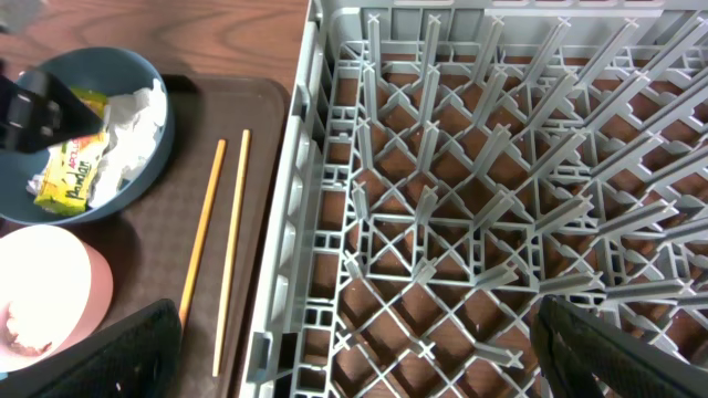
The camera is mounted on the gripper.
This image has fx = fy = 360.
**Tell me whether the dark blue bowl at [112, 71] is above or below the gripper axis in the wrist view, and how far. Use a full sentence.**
In the wrist camera image, the vertical offset of the dark blue bowl from the gripper's pointing line is 35 mm up.

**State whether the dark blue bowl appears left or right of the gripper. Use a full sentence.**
The side of the gripper that the dark blue bowl is on is the left.

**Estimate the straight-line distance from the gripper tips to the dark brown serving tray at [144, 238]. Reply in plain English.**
Distance from the fingertips to the dark brown serving tray: 336 mm.

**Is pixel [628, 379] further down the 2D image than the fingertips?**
Yes.

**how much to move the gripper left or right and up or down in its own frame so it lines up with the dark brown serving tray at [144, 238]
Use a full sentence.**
In the end effector's frame, pointing the fingers straight at the dark brown serving tray at [144, 238] calls for a shift of 209 mm left and 115 mm down.

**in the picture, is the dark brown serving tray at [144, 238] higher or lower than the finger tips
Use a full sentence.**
In the picture, the dark brown serving tray at [144, 238] appears higher than the finger tips.

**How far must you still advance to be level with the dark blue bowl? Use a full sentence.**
The fingertips would draw level with the dark blue bowl after a forward move of 342 mm.

